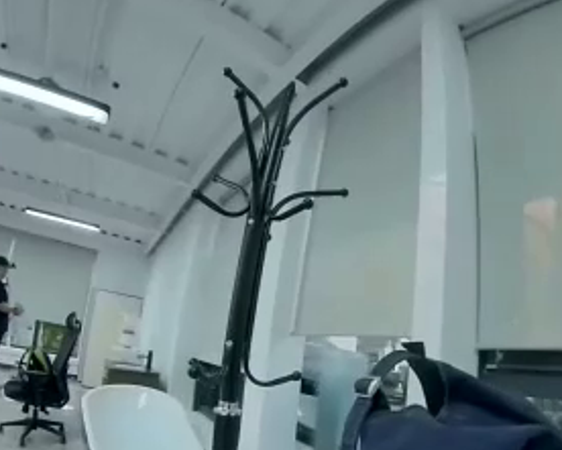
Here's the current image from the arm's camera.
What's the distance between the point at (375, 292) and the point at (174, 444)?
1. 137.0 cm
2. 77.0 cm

1

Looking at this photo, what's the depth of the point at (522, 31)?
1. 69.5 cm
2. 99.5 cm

2

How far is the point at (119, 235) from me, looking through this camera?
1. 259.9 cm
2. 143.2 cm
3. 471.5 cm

3

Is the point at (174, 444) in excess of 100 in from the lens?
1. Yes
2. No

2

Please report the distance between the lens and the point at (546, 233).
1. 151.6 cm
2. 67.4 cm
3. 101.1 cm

2

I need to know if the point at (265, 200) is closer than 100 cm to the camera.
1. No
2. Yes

2

